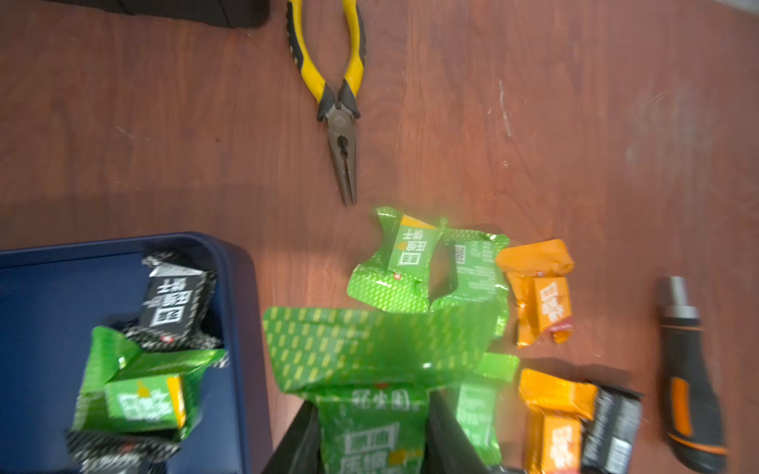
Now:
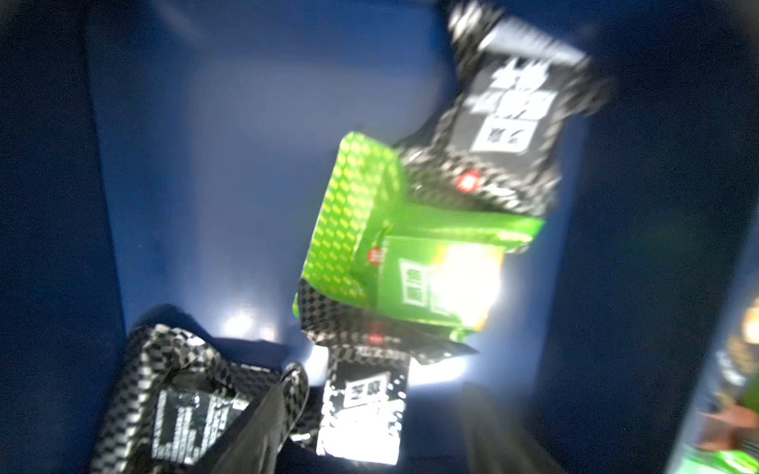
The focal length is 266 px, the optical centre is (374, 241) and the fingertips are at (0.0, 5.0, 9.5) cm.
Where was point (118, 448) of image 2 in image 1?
out of view
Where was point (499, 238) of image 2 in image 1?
[187, 365]
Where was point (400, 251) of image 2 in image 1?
[118, 389]
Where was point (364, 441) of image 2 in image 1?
out of view
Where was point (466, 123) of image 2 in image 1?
[146, 313]
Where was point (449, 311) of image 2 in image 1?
[158, 419]
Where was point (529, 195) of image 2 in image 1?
[194, 340]
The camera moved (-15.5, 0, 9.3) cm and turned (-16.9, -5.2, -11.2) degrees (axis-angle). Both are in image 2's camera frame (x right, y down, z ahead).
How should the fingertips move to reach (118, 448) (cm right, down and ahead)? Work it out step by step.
In image 1: out of view, so can't triangulate
Depth by eye: about 9.8 cm
Right of the camera: about -9.4 cm
Down from the camera: about 7.1 cm
Offset = (right, down, depth) - fingertips = (-9.4, 7.1, 9.8) - (0.0, 5.0, 9.5) = (-9.4, 2.1, 0.3) cm
Would the fingertips close on that exact spot? no
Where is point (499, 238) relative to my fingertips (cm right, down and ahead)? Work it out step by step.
In image 1: (187, 365)
Lens distortion: small
With the camera's turn undone = (187, 365) rotated by (16.9, 5.2, 11.2) degrees = (221, 244)
Parallax in x = 221 - 499 = -278 px
Pixels from centre = 221 - 374 = -153 px
Depth = (focal length * move right - pixels from centre * move ahead) / parallax = (266 * (-15.5) - (-153) * 9.3) / (-278) = (-4123 - (-1422.9)) / (-278) = -2700.1 / (-278) = 9.7 cm
Right of the camera = (x - centre x) * depth / focal length = (499 - 374) * 9.7 / 266 = 4.6 cm
Down from the camera = (y - centre y) * depth / focal length = (238 - 241) * 9.7 / 266 = -0.1 cm
Offset = (right, down, depth) - fingertips = (4.6, -0.1, 9.7) - (0.0, 5.0, 9.5) = (4.6, -5.1, 0.2) cm
Would the fingertips close on that exact spot? no
